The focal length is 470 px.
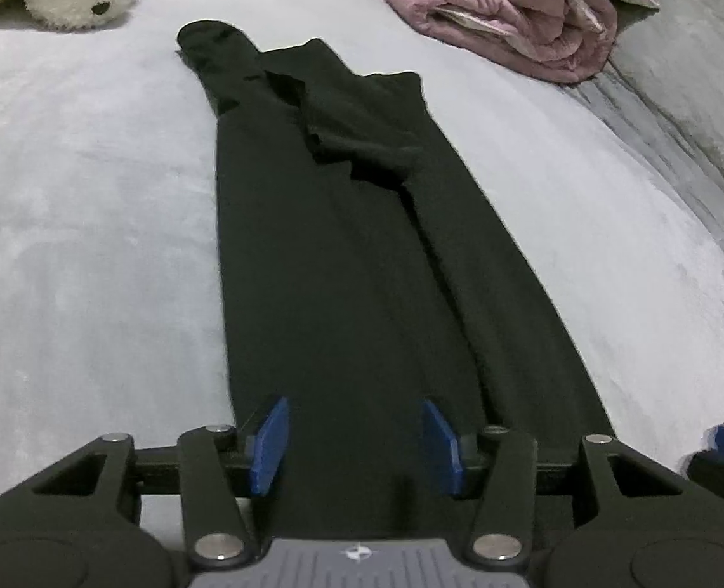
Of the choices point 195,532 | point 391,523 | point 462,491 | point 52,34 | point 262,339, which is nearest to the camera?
point 195,532

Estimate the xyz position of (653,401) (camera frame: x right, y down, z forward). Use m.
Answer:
(0.224, 0.082, 0.309)

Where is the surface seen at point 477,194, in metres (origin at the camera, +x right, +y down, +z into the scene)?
(0.097, -0.084, 0.386)

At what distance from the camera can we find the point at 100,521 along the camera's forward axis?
0.059 m

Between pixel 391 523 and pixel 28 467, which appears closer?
pixel 28 467

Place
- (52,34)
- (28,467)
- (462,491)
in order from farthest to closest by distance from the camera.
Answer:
(52,34)
(28,467)
(462,491)

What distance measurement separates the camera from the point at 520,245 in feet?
1.224

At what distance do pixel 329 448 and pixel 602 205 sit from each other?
1.622 ft

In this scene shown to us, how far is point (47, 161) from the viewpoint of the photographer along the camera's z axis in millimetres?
230

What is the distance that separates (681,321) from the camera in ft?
1.371

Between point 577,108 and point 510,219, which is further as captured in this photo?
point 577,108

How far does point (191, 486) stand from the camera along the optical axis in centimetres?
7.5

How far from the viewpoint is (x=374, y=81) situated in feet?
1.527

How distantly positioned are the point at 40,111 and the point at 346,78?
26.6cm

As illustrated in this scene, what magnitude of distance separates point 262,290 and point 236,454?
0.138 meters

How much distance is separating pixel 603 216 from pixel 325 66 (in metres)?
0.357

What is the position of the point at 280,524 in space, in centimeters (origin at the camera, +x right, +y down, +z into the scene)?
(-3.0, 8.5, 15.8)

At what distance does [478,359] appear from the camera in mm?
253

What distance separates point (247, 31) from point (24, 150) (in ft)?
1.130

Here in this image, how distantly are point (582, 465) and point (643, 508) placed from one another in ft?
0.074

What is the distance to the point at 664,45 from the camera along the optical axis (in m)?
0.799

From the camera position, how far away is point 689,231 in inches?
24.67

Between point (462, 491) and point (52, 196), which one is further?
point (52, 196)
